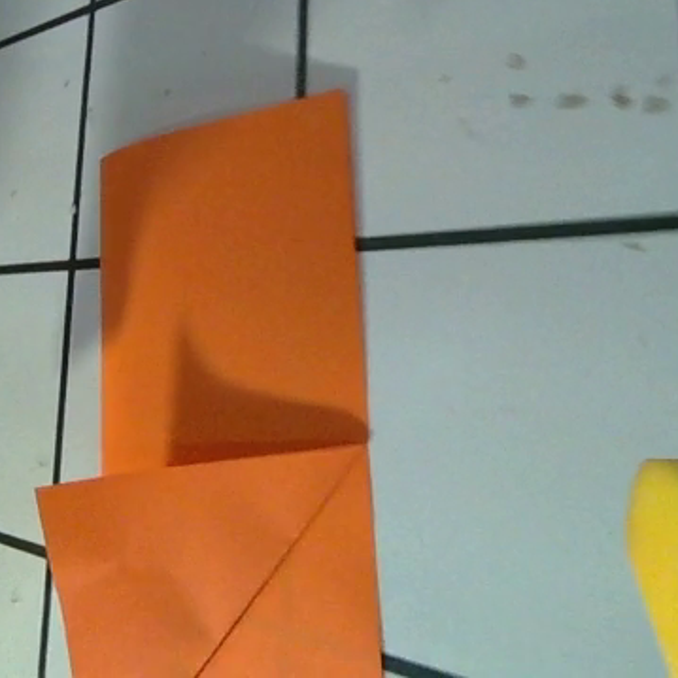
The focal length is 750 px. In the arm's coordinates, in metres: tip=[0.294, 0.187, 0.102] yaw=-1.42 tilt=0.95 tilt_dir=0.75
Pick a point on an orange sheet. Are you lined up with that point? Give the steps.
Orange sheet: pixel (214, 556)
Spot straight below the gripper: (525, 473)
Error right in the image: about -0.086 m
Error up in the image: about -0.022 m
Image right, in the arm's axes = (cos(yaw), sin(yaw)) = (cos(-1.42), sin(-1.42)) = (0.150, -0.989)
Image up, in the arm's axes = (-sin(yaw), cos(yaw)) = (0.989, 0.150)
Move = error right * image right + error up * image up = -0.086 * (0.150, -0.989) + (-0.022) * (0.989, 0.150) = (-0.035, 0.082) m
Goal = tip + move = (0.294, 0.187) + (-0.035, 0.082) = (0.259, 0.269) m
Length of the move = sqrt((-0.035)^2 + 0.082^2) = 0.089 m
Lined up (within 0.02 m)? 0.089 >= 0.02, so no
